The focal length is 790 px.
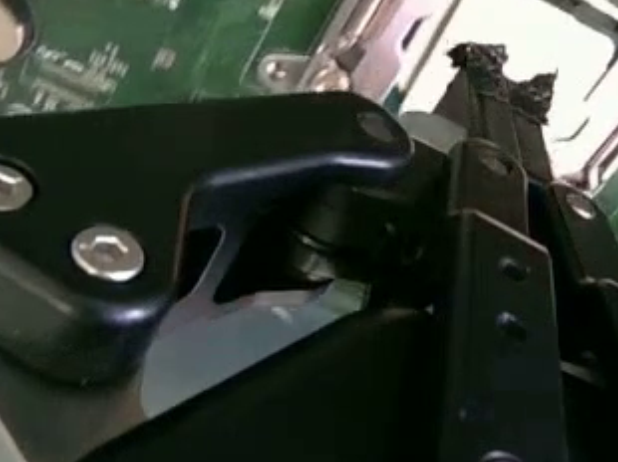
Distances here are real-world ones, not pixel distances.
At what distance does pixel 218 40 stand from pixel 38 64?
0.046 metres

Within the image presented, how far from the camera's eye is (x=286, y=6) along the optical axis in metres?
0.188

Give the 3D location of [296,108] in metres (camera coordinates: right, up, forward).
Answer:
(-0.002, 0.017, 0.108)

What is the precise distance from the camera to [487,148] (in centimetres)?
11.9

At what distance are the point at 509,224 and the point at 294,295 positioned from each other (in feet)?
0.104

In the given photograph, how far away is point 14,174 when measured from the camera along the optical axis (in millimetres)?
80

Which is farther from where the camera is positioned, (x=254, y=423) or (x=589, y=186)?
(x=589, y=186)

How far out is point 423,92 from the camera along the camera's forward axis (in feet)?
0.617

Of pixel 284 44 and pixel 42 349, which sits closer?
pixel 42 349

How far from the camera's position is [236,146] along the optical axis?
0.097 meters

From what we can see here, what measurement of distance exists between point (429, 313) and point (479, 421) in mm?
22

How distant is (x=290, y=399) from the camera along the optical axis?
0.073 metres

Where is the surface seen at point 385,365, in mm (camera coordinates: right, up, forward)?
(8, -13, 81)

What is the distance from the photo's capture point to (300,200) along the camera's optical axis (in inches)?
4.14

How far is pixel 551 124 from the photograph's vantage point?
0.189 metres

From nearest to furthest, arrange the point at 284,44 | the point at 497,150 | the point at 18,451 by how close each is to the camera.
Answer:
1. the point at 18,451
2. the point at 497,150
3. the point at 284,44

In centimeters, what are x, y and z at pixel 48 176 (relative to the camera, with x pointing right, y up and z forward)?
(-2.5, 0.6, 8.1)

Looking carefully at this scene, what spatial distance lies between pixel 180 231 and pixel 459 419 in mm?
33

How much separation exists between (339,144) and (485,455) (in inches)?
2.01

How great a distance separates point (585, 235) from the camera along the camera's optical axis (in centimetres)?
11.1

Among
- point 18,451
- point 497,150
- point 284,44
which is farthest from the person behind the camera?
point 284,44

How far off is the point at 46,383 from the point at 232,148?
3.4 cm

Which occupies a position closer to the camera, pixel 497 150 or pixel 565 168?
pixel 497 150
